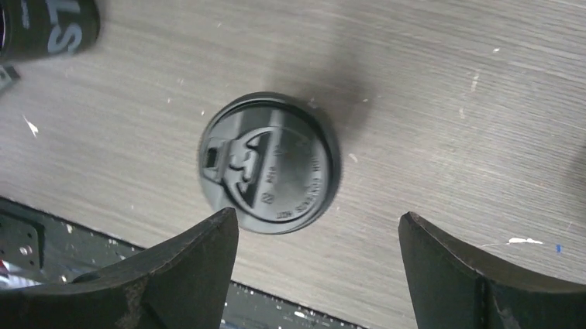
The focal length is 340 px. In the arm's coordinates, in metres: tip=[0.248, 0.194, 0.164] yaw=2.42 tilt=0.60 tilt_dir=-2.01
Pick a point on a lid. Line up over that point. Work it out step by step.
Lid: at (270, 163)
Spot straight below the gripper: (336, 181)
Error right in the picture: about -0.039 m
Error up in the picture: about 0.011 m
Picture right, in the arm's axes = (cos(yaw), sin(yaw)) = (cos(2.42), sin(2.42)) = (-0.751, 0.661)
Picture up, in the arm's axes = (-sin(yaw), cos(yaw)) = (-0.661, -0.751)
Move = error right * picture right + error up * picture up = -0.039 * (-0.751, 0.661) + 0.011 * (-0.661, -0.751) = (0.022, -0.034) m
New position = tip + move = (0.248, 0.194) + (0.022, -0.034) = (0.270, 0.160) m
Length of the move = sqrt(0.022^2 + (-0.034)^2) = 0.040 m
Lined up before the move (within 0.02 m)? 0.040 >= 0.02, so no
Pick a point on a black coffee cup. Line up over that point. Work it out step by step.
Black coffee cup: at (49, 18)
Spot straight below the gripper: (336, 181)
Error right in the picture: about -0.217 m
Error up in the picture: about 0.100 m
Picture right, in the arm's axes = (cos(yaw), sin(yaw)) = (cos(2.42), sin(2.42)) = (-0.751, 0.661)
Picture up, in the arm's axes = (-sin(yaw), cos(yaw)) = (-0.661, -0.751)
Move = error right * picture right + error up * picture up = -0.217 * (-0.751, 0.661) + 0.100 * (-0.661, -0.751) = (0.097, -0.219) m
New position = tip + move = (0.248, 0.194) + (0.097, -0.219) = (0.345, -0.025) m
Length of the move = sqrt(0.097^2 + (-0.219)^2) = 0.240 m
Lined up before the move (within 0.02 m)? 0.240 >= 0.02, so no
